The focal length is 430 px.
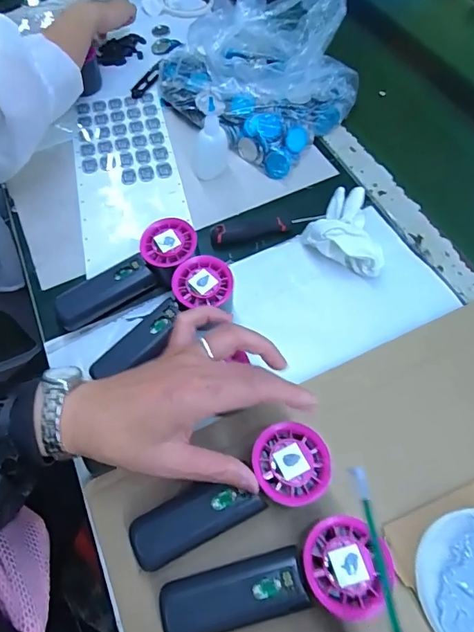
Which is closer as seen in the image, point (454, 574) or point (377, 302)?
point (454, 574)

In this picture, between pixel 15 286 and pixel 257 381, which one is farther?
pixel 15 286

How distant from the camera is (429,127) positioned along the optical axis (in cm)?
66.8

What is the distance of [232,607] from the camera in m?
0.313

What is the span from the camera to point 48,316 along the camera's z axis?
1.416 ft

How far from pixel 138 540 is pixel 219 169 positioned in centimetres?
39.3

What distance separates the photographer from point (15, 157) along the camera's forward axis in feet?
1.487

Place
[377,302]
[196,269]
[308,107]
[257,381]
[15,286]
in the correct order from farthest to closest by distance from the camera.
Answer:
[15,286] → [308,107] → [377,302] → [196,269] → [257,381]

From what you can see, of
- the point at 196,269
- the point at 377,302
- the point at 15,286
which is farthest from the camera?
the point at 15,286

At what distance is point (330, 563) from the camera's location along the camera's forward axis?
1.030 feet

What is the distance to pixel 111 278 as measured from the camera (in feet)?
1.379

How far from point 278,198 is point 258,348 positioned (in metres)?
0.253

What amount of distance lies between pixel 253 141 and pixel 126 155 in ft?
0.540

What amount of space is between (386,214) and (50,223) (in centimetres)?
40.4

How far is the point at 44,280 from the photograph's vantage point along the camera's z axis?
46.4 cm

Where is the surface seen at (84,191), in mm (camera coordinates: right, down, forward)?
(-191, -156, 515)

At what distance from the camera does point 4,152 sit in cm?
44.4

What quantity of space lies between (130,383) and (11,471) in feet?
0.332

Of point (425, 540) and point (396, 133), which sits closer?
point (425, 540)

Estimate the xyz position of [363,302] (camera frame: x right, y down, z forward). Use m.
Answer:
(0.130, -0.016, 0.468)

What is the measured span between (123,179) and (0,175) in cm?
14.2

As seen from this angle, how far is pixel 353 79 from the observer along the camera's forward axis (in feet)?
1.880

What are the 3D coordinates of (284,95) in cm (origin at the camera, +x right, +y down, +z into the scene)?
(5.8, -27.5, 52.4)
